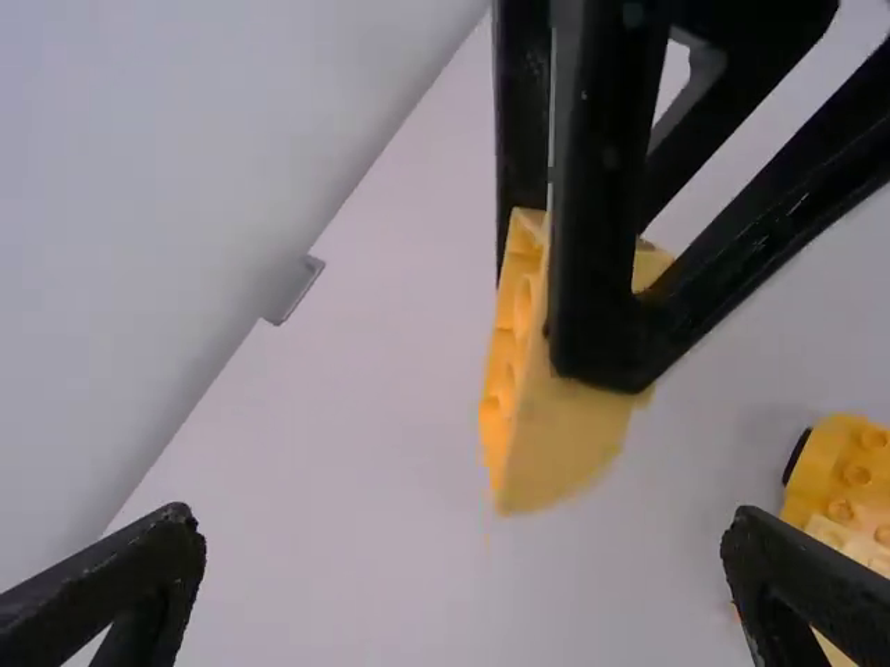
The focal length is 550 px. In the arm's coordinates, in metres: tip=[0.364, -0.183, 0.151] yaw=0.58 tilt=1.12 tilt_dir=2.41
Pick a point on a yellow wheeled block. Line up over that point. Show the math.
Yellow wheeled block: pixel (842, 481)
Where the gripper would land: (665, 635)
Offset right in the image ≈ 0.081 m
Offset up in the image ≈ 0.047 m
Image right, in the arm's axes = (cos(yaw), sin(yaw)) = (cos(0.58), sin(0.58)) = (0.836, 0.548)
Image up, in the arm's axes = (-sin(yaw), cos(yaw)) = (-0.548, 0.836)
Move = offset right · image right + offset up · image up = 0.081 · (0.836, 0.548) + 0.047 · (-0.548, 0.836) = (0.042, 0.084) m
Goal = tip + move = (0.364, -0.183) + (0.042, 0.084) = (0.406, -0.099) m
Distance to move = √(0.042² + 0.084²) = 0.094 m
Lined up before moving (within 0.02 m)? 0.094 ≥ 0.02, so no
